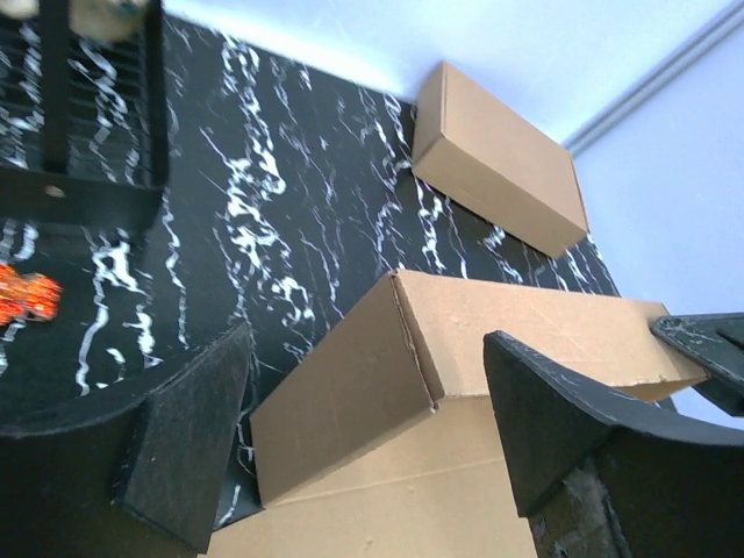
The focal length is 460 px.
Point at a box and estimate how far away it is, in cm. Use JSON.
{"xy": [479, 154], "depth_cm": 55.0}
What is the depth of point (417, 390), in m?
0.174
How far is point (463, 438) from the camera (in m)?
0.405
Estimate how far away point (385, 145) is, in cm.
56.2
